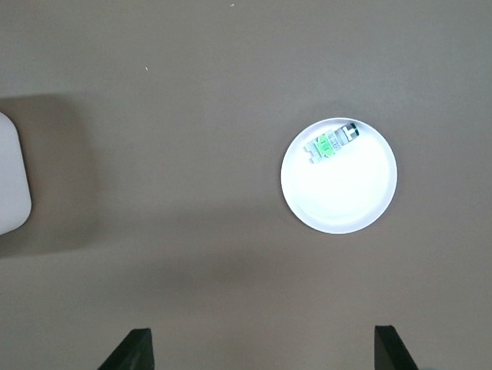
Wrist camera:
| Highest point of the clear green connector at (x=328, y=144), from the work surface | 2.4 cm. |
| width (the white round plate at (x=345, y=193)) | 18.5 cm. |
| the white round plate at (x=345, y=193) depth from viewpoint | 62.0 cm. |
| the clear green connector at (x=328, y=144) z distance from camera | 59.0 cm. |
